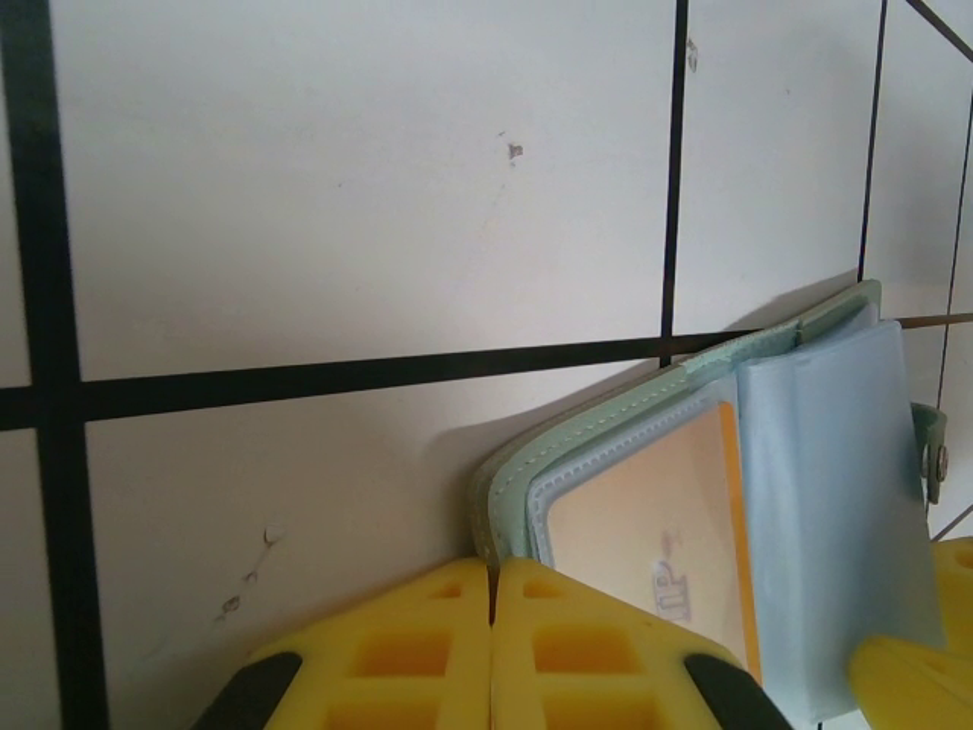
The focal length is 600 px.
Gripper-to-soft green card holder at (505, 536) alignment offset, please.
It needs 0.2cm to the right and 1.0cm up.
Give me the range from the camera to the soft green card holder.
8.9cm, roughly.
